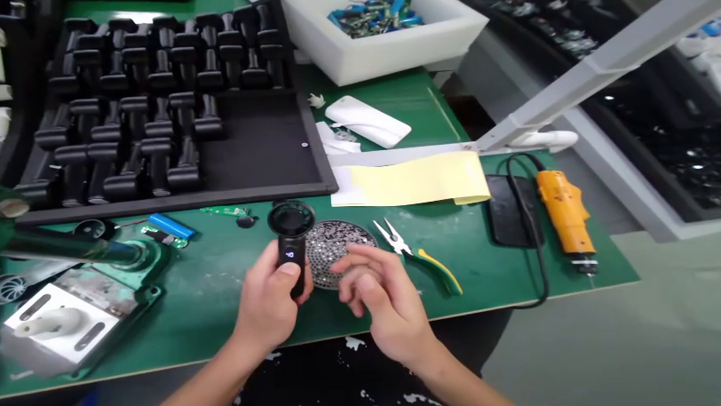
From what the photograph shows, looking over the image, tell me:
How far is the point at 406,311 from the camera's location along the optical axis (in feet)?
0.863

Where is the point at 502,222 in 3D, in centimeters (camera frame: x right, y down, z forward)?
(21.1, 3.9, 47.0)

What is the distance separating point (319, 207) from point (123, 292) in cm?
28.6

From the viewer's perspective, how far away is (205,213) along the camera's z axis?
0.365m

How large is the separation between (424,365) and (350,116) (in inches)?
18.27

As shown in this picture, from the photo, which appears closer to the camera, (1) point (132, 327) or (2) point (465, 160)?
(1) point (132, 327)

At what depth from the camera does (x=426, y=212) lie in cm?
45.3

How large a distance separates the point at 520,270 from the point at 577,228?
118 millimetres

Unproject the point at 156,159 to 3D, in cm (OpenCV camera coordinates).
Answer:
(-29.0, -8.3, 34.9)

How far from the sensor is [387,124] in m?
0.494

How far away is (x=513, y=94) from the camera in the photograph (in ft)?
2.297

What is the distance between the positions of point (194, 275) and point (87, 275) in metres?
0.120

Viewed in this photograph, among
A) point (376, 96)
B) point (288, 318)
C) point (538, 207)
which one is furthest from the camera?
point (376, 96)

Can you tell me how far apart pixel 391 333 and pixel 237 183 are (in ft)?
0.996

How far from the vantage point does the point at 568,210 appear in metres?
0.478

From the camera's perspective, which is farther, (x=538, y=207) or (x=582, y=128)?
(x=582, y=128)

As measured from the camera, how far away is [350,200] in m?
0.423

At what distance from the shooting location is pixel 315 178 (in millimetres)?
413

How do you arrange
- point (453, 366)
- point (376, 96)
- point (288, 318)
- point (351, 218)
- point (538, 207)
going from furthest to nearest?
point (376, 96), point (538, 207), point (351, 218), point (453, 366), point (288, 318)

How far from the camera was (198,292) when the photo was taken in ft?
1.083

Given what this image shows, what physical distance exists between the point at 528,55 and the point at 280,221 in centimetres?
72.4

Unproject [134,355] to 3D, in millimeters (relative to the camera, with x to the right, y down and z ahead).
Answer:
(-269, 242, 291)
